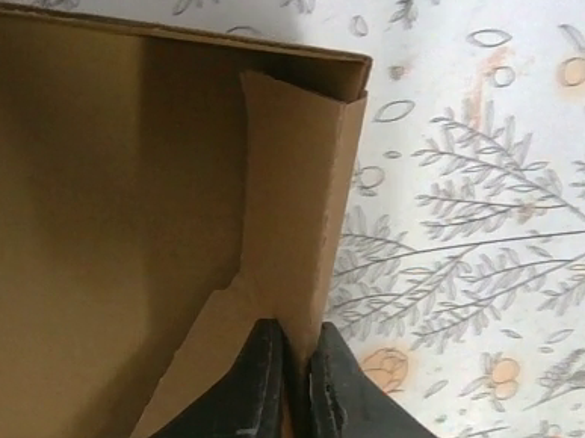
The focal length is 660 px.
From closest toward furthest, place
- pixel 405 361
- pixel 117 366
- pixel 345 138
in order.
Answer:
pixel 345 138 → pixel 117 366 → pixel 405 361

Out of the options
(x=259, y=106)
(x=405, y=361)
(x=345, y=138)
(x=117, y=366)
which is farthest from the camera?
(x=405, y=361)

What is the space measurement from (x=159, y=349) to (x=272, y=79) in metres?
0.082

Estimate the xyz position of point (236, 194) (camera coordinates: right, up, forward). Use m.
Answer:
(-0.014, 0.006, 0.171)

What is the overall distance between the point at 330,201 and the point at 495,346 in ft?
0.402

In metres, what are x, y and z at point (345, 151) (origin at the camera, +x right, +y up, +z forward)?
(0.009, 0.011, 0.110)

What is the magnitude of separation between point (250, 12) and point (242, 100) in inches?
0.82

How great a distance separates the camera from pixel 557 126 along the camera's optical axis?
0.190 meters

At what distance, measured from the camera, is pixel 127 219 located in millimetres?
167

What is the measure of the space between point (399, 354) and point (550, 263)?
2.21 inches

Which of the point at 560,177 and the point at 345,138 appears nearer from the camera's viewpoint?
the point at 345,138

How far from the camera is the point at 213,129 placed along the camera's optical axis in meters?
0.165

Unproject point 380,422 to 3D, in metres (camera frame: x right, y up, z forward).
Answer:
(0.012, -0.027, 0.085)

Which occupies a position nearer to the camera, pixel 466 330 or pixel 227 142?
pixel 227 142

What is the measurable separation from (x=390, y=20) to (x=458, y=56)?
0.072ft

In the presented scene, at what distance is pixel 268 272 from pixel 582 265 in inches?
4.48

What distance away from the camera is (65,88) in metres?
0.154

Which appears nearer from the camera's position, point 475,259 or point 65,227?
point 65,227

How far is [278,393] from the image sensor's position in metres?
0.104

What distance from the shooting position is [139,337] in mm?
178

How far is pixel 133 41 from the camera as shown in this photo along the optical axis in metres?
0.155

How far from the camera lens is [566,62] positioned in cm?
18.4

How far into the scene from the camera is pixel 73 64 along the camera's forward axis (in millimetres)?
154
